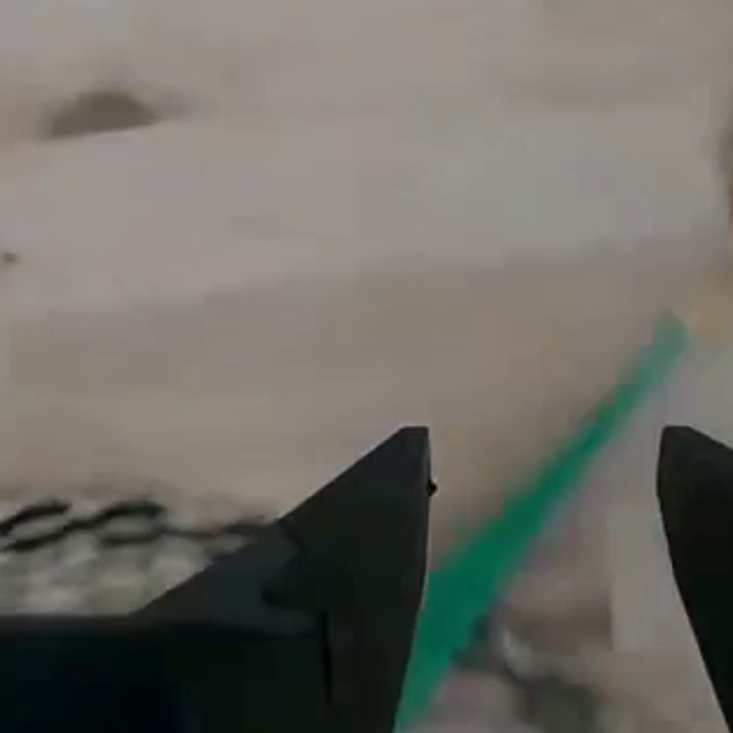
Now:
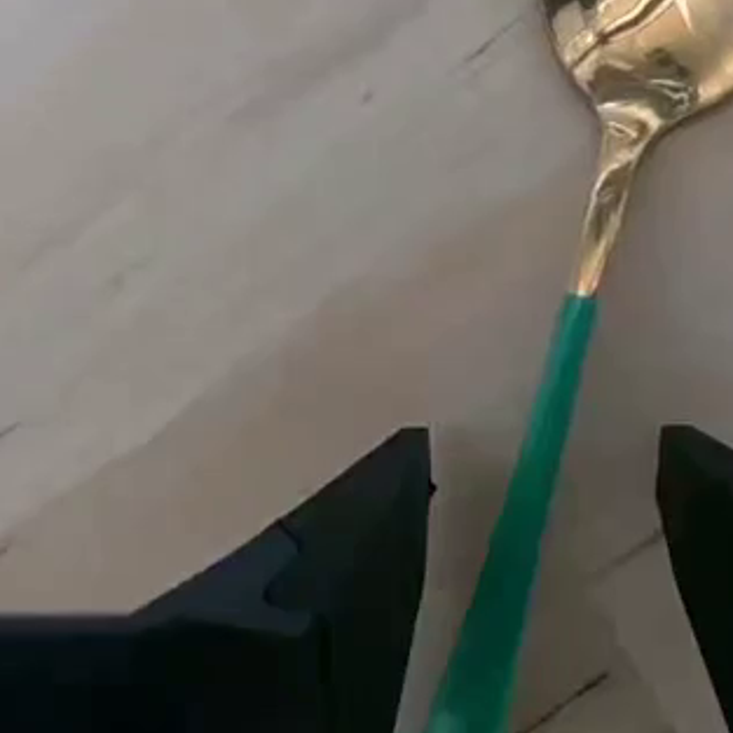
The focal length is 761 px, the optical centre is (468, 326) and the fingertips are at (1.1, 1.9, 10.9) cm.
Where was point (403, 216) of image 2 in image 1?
[591, 217]
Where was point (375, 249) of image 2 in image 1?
[563, 230]
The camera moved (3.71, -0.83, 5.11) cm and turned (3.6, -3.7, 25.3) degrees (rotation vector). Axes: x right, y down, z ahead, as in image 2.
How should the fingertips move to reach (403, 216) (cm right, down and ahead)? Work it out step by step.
Same point in image 1: (591, 217)
Lens distortion: small
Corrected for the turn = (591, 217) rotated by (-3.6, 3.7, -25.3) degrees = (591, 210)
Shift in x = 591 - 403 = 188 px
Pixels from centre = 591 - 468 = 123 px
Depth = (focal length * move right - pixels from centre * move ahead) / shift = (761 * 3.71 - 123 * 5.11) / 188 = (2823.31 - 628.53) / 188 = 2194.78 / 188 = 11.7 cm
Right of the camera = (x - centre x) * depth / focal length = (403 - 468) * 11.7 / 761 = -1.0 cm
Down from the camera = (y - centre y) * depth / focal length = (216 - 326) * 11.7 / 761 = -1.7 cm
Offset = (right, down, depth) - fingertips = (-1.0, -1.7, 11.7) - (1.1, 1.9, 10.9) = (-2.1, -3.6, 0.8) cm
Between the fingers? no
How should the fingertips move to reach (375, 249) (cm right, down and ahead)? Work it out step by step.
Same point in image 1: (563, 230)
Lens distortion: small
Corrected for the turn = (563, 230) rotated by (-3.6, 3.7, -25.3) degrees = (571, 234)
Shift in x = 571 - 375 = 196 px
Pixels from centre = 571 - 468 = 103 px
Depth = (focal length * move right - pixels from centre * move ahead) / shift = (761 * 3.71 - 103 * 5.11) / 196 = (2823.31 - 526.33) / 196 = 2296.98 / 196 = 11.7 cm
Right of the camera = (x - centre x) * depth / focal length = (375 - 468) * 11.7 / 761 = -1.4 cm
Down from the camera = (y - centre y) * depth / focal length = (249 - 326) * 11.7 / 761 = -1.2 cm
Offset = (right, down, depth) - fingertips = (-1.4, -1.2, 11.7) - (1.1, 1.9, 10.9) = (-2.5, -3.1, 0.8) cm
Between the fingers? no
